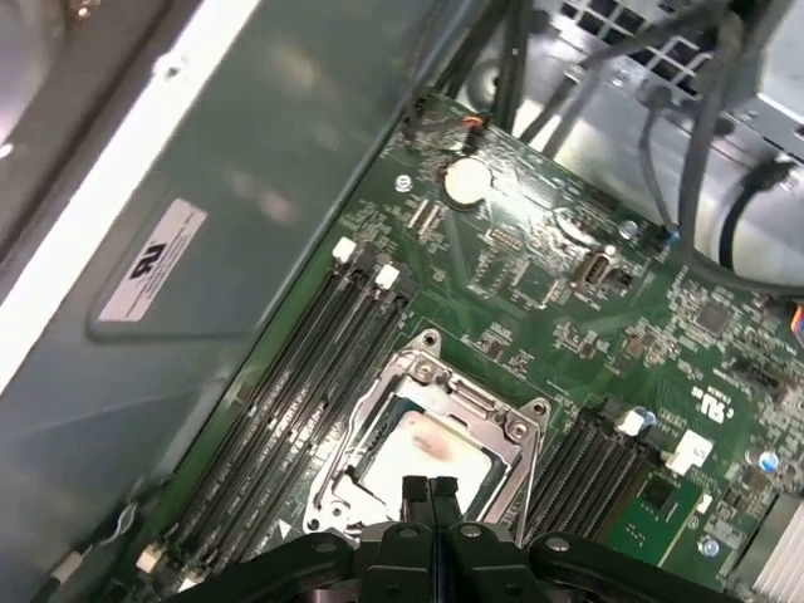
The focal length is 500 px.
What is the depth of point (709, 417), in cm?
21.5
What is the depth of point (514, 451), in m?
0.21
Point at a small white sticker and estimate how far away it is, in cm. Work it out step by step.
Location: (163, 250)
Endpoints: (117, 321), (191, 205)
Size in pixels = sqrt((191 - 117)^2 + (321 - 205)^2) = 138 px
Physical size: about 3.0 cm
Distance = focal length * physical size / size in pixels = 500 * 3.0 / 138 = 10.9 cm
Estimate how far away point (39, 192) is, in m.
0.07
